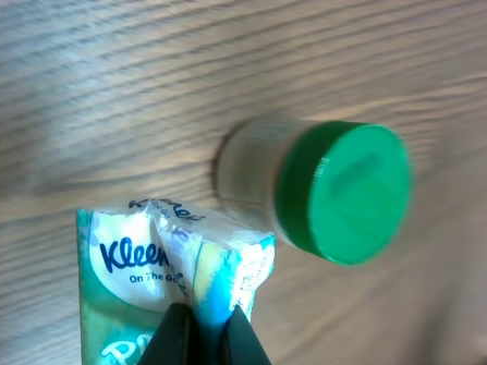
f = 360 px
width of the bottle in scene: 6 cm
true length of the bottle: 10 cm
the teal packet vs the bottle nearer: The teal packet
